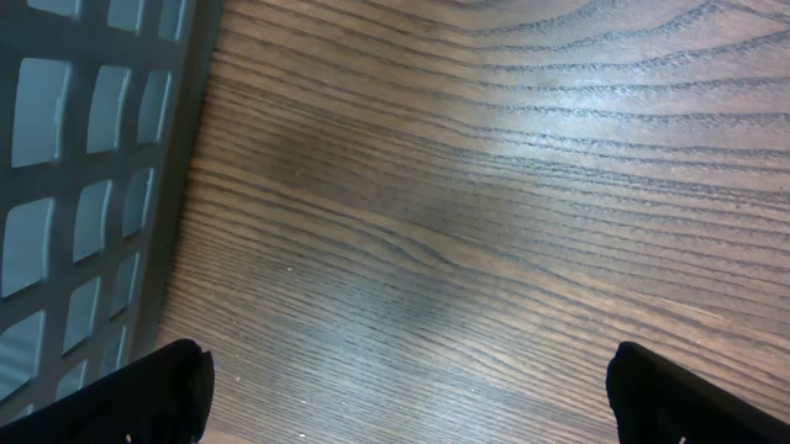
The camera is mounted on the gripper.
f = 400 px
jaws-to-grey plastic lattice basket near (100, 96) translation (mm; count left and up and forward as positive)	[+82, +55, +44]
